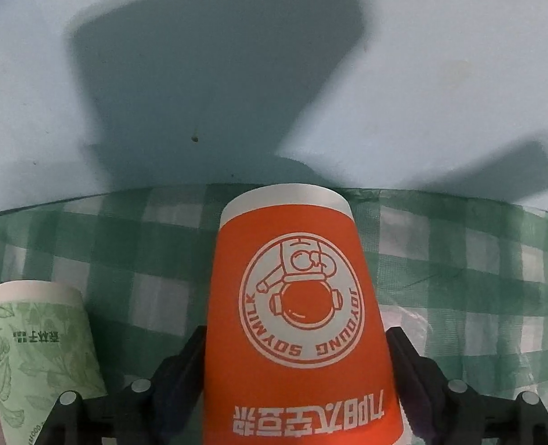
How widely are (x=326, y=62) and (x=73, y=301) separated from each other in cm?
15.9

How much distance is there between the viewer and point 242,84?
0.085 m

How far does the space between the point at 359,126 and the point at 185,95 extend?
68mm

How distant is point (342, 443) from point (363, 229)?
4.66 inches

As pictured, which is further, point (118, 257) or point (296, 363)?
point (118, 257)

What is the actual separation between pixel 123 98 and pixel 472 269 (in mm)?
213

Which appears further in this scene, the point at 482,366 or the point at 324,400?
the point at 482,366

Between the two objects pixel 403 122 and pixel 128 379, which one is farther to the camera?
pixel 128 379

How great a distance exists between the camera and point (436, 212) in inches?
6.28

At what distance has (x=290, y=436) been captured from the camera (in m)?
0.056

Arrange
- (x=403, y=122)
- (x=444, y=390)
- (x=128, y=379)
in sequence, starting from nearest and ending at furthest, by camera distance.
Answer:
(x=444, y=390) → (x=403, y=122) → (x=128, y=379)

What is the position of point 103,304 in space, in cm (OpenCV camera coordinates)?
(-10.0, 4.4, 13.4)

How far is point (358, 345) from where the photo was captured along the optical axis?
0.241 ft

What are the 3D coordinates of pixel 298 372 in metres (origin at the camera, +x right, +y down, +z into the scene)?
(0.006, 0.040, 0.066)

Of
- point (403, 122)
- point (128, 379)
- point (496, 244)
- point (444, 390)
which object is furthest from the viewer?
point (496, 244)

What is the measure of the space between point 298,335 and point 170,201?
0.372ft

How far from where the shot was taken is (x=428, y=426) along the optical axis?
2.07 inches

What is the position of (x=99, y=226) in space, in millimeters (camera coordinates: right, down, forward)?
(-108, -1, 147)

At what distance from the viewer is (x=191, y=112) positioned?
97 millimetres

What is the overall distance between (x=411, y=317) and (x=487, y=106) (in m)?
0.120

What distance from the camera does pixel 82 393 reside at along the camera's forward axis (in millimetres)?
89

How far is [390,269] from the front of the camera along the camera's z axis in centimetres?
14.8

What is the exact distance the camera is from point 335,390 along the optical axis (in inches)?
2.49
